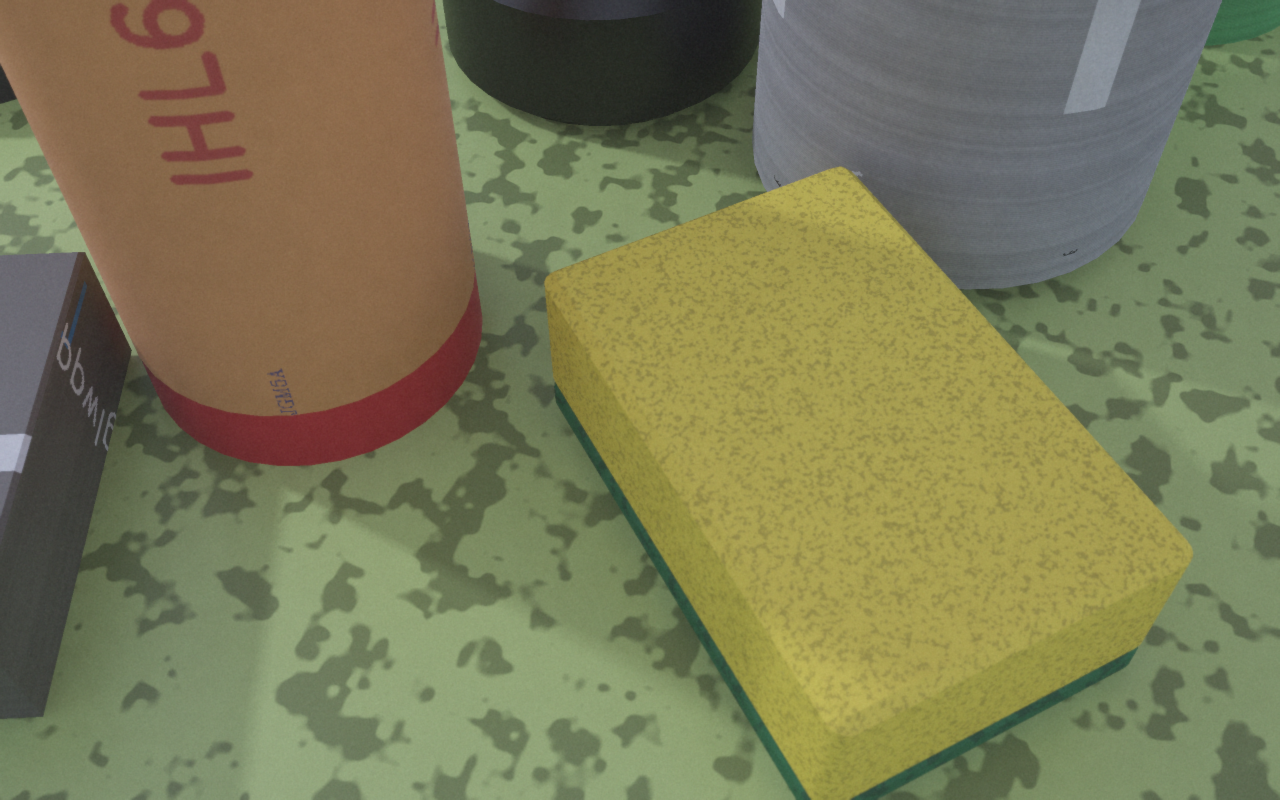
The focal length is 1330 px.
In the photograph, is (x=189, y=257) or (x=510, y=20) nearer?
(x=189, y=257)

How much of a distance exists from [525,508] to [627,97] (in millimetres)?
101

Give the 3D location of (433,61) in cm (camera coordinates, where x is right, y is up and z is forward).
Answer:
(-3.2, 5.2, 20.4)

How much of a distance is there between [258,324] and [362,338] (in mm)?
18

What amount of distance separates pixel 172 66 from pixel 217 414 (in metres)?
0.077

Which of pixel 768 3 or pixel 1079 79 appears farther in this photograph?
pixel 768 3

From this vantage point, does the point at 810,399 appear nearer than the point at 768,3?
Yes

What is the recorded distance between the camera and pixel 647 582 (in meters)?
0.225

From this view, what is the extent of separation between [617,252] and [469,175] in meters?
0.075

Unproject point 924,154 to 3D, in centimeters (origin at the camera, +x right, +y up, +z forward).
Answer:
(5.0, 4.3, 23.5)

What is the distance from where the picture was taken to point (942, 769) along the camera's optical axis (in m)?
0.204

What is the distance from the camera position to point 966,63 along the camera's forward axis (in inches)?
8.58

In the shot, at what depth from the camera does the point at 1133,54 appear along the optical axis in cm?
21.9

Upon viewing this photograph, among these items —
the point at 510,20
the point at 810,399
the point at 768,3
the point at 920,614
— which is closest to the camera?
the point at 920,614

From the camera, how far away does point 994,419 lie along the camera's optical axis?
20.3 cm

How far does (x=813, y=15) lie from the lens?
0.759 ft

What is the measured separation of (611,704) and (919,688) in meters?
0.055

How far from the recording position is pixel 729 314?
0.710ft

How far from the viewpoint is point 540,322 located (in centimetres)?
26.2

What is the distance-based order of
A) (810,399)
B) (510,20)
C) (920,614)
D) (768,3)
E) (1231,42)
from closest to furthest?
(920,614), (810,399), (768,3), (510,20), (1231,42)

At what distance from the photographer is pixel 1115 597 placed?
18.5cm

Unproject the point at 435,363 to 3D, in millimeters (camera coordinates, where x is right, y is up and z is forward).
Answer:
(-37, 7, 239)

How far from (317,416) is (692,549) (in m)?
0.073
